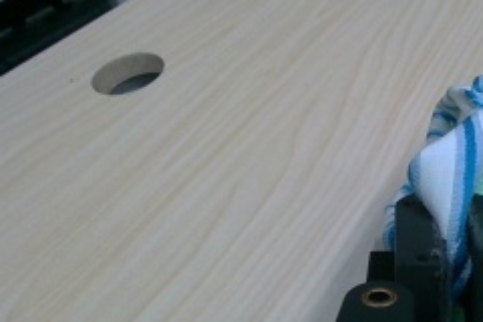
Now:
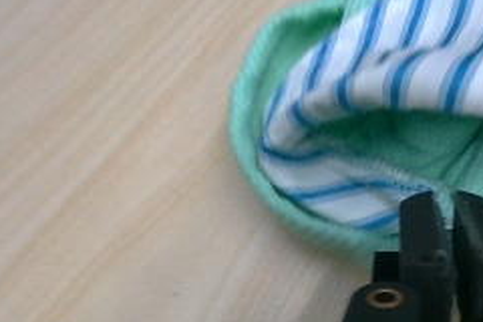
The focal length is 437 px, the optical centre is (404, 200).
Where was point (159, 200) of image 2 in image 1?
out of view
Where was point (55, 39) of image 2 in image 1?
[231, 268]
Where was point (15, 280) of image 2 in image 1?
out of view
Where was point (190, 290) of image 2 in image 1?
out of view
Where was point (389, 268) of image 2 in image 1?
on the gripper
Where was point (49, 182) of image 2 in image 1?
out of view
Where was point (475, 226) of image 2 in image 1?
on the gripper
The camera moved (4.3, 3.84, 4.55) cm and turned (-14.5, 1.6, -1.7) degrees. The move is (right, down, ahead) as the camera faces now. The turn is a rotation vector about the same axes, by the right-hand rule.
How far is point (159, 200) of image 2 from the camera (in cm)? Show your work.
In image 1: out of view, so can't triangulate
Depth by eye: about 13.9 cm
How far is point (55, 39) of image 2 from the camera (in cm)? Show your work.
In image 1: (231, 268)
Lens distortion: small
Corrected for the turn = (231, 268) rotated by (14.5, -1.6, 1.7) degrees = (217, 151)
Shift in x = 217 - 55 = 162 px
Pixels from centre = 217 - 404 = -187 px
Depth = (focal length * move right - pixels from centre * move ahead) / shift = (437 * 4.3 - (-187) * 4.55) / 162 = (1879.1 - (-850.85)) / 162 = 2729.95 / 162 = 16.9 cm
